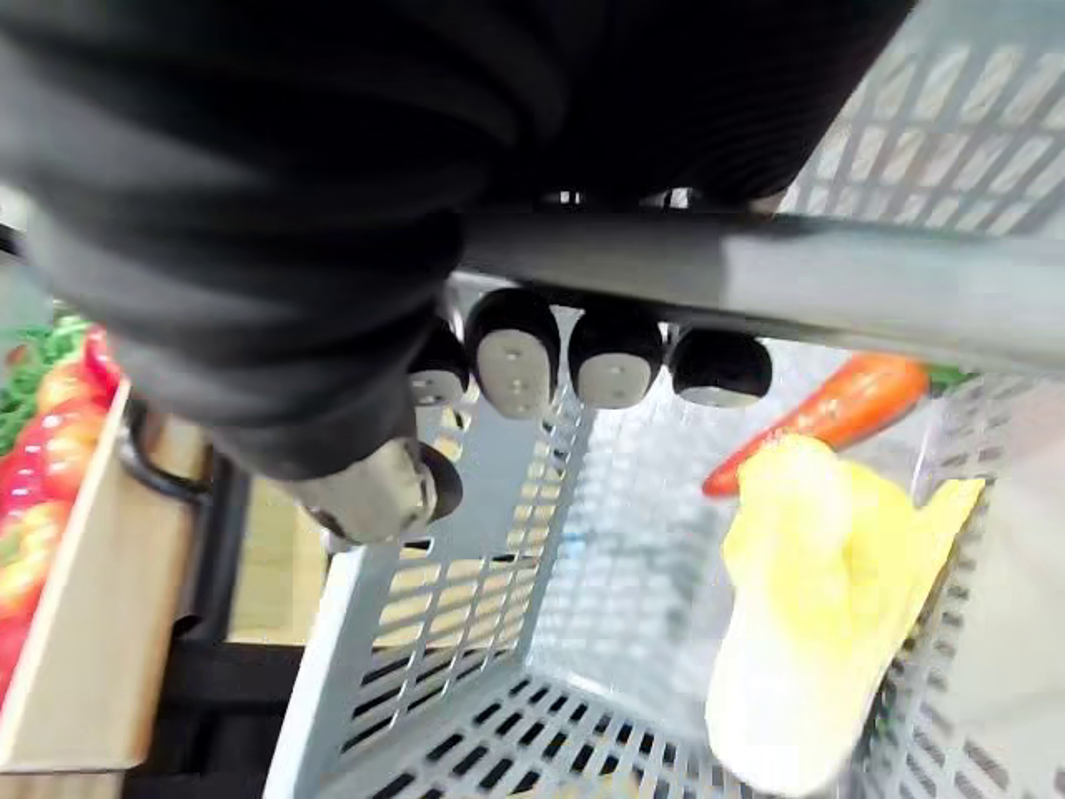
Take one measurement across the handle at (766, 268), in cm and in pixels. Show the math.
True size: about 1.8 cm
Opposite edges: (760, 335), (772, 217)
Apparent size = sqrt((772 - 760)^2 + (335 - 217)^2) = 119 px
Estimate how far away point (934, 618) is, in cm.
20.8
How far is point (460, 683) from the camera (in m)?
0.267
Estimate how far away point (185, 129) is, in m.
0.038
